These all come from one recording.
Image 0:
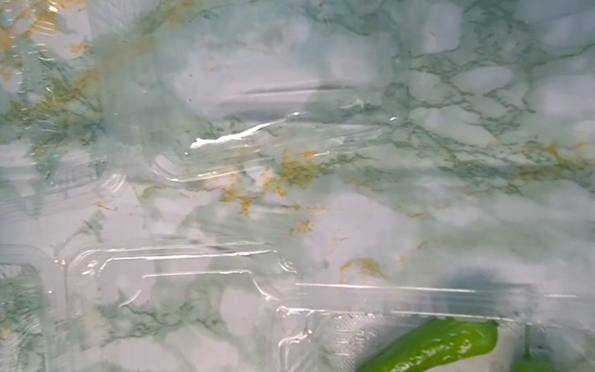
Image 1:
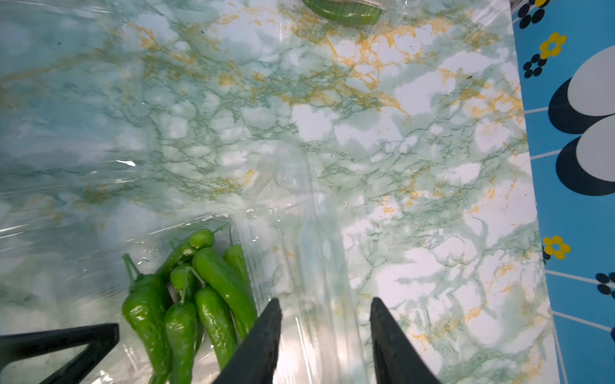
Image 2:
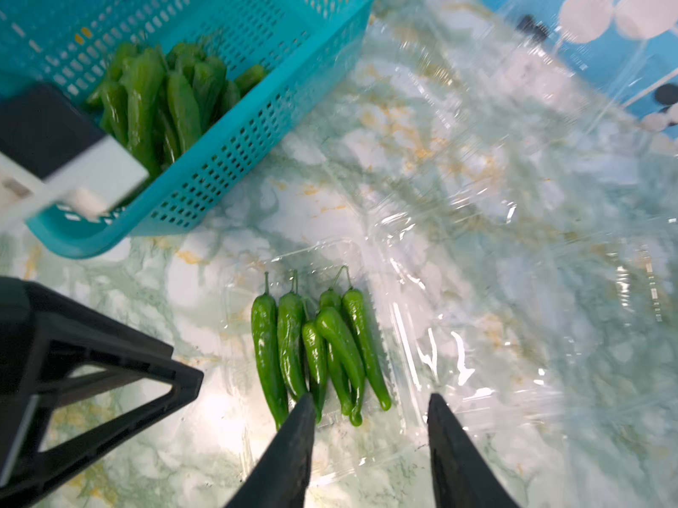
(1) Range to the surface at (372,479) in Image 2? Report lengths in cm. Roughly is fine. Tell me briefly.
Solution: Looks like 26 cm.
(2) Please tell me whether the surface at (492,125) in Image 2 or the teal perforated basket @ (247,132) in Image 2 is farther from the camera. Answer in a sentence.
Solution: The surface at (492,125) in Image 2 sits farther back.
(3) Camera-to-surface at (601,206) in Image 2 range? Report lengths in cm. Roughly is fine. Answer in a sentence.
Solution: Its depth is about 31 cm.
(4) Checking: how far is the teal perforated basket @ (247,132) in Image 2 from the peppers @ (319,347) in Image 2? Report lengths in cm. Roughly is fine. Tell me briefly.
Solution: 19 cm or so.
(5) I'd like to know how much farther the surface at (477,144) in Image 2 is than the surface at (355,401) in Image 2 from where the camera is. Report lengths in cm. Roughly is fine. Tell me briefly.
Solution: 7 cm behind.
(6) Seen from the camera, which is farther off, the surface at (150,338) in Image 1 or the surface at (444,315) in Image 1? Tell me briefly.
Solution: The surface at (444,315) in Image 1.
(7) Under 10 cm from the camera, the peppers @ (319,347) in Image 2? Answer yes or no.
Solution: No
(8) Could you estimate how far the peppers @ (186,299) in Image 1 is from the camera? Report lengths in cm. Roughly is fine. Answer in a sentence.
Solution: It's roughly 18 cm from the lens.
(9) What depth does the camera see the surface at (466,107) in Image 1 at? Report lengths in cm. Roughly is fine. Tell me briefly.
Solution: 30 cm, roughly.
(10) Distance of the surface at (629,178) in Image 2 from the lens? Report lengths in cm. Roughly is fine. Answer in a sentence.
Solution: That's 31 cm.
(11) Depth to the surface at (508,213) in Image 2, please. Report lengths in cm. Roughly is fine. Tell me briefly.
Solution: Approximately 31 cm.
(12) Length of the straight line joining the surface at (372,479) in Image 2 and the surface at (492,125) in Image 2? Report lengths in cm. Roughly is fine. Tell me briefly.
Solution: About 38 cm.
